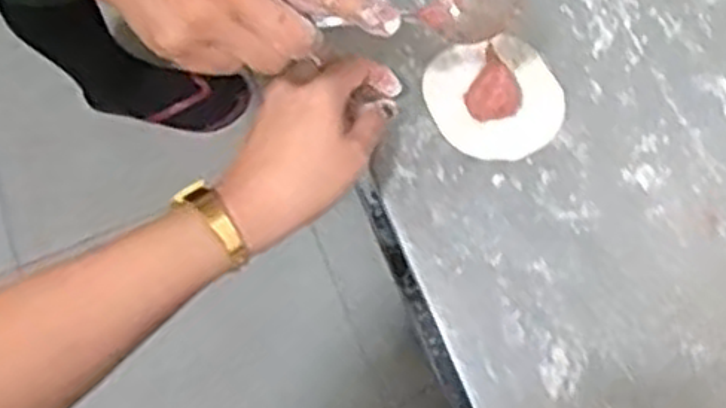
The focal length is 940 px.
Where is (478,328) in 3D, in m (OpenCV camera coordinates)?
(0.068, 0.071, 0.556)

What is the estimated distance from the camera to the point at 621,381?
21.07 inches

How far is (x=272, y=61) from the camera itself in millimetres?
470

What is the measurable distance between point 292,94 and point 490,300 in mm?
166

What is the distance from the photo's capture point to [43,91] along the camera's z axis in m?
1.454

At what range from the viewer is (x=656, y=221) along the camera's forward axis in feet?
1.837

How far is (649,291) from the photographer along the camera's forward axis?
0.547 metres

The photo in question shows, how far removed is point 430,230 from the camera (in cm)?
57.2

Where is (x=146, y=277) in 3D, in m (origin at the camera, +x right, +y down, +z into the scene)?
(-0.096, 0.032, 0.451)

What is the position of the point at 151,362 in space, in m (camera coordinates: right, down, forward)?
(-0.266, 0.199, 1.301)

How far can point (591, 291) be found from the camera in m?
0.552

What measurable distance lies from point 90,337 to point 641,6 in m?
0.394

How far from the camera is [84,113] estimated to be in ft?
4.705

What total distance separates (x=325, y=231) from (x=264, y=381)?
212mm

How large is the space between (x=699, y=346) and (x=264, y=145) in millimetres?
271

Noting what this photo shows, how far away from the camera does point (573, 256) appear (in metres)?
0.560

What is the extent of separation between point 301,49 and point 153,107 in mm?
995
